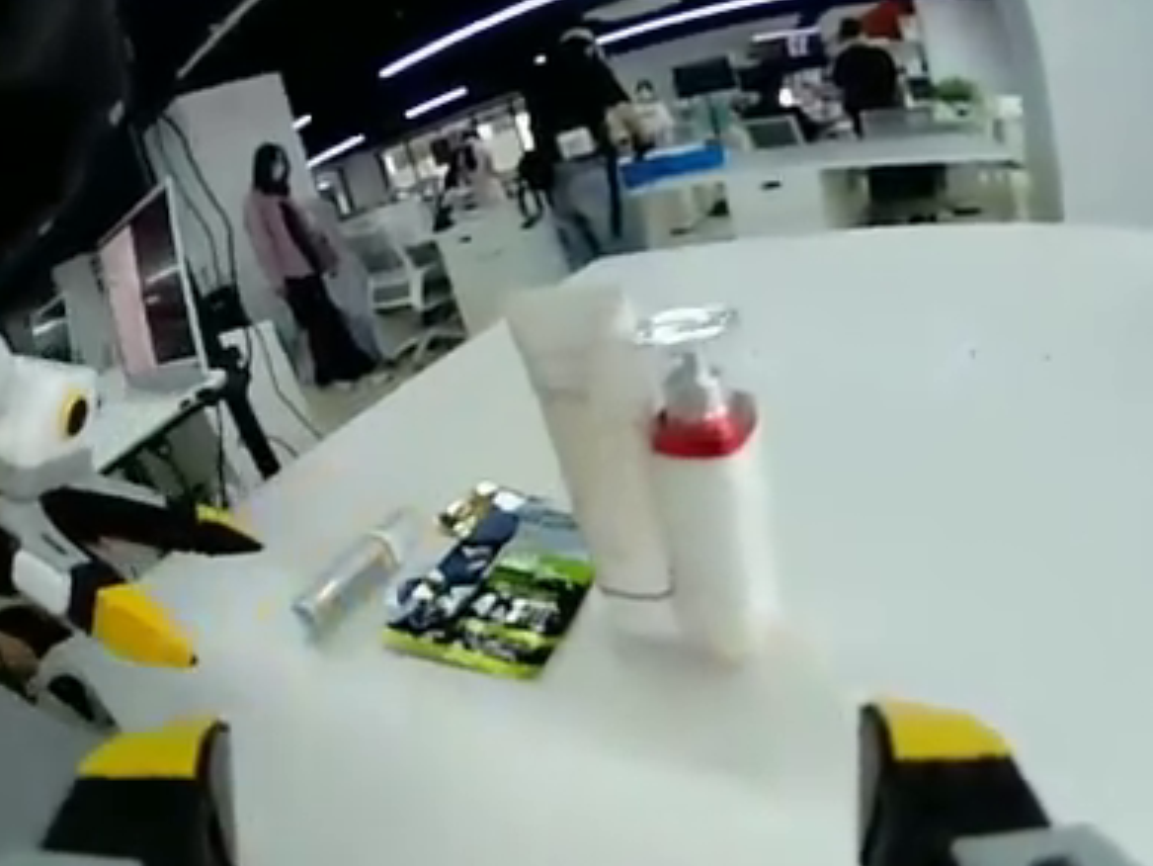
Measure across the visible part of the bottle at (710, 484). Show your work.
Real size ≈ 4.3 cm
Edge pixels: (657, 491), (763, 479)
Apparent size = sqrt((763 - 657)^2 + (491 - 479)^2) = 107 px
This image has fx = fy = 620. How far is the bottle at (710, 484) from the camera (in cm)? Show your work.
Depth = focal length * real size / apparent size = 620 * 4.3 / 107 = 24.9 cm
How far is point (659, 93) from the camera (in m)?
4.940
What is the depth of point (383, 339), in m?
3.669
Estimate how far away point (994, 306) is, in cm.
53.1
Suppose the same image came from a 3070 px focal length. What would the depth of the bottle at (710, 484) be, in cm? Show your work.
Depth = focal length * real size / apparent size = 3070 * 4.3 / 107 = 123.4 cm
